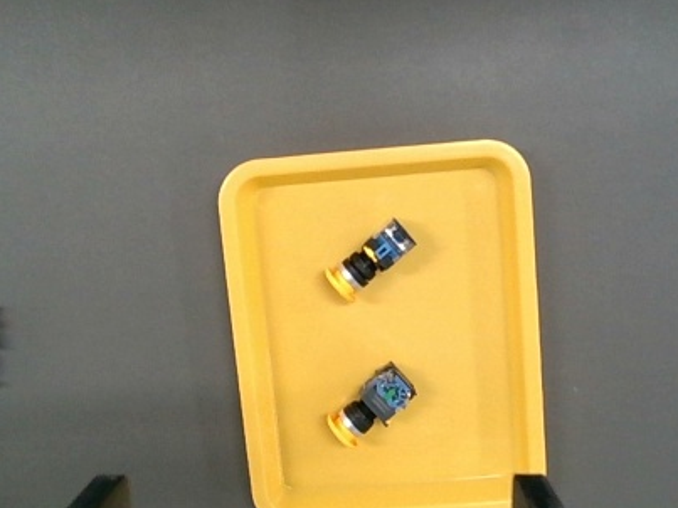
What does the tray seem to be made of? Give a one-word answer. Plastic
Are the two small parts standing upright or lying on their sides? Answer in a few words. Lying on their sides
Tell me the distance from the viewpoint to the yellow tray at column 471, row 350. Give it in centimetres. 59.1
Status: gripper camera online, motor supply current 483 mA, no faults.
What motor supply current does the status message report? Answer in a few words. 483 mA
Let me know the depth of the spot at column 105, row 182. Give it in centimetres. 59.5
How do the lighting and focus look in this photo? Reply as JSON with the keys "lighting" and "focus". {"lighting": "fairly even", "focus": "slightly soft"}
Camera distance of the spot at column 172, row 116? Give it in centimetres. 58.6
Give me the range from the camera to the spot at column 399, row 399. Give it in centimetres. 57.0
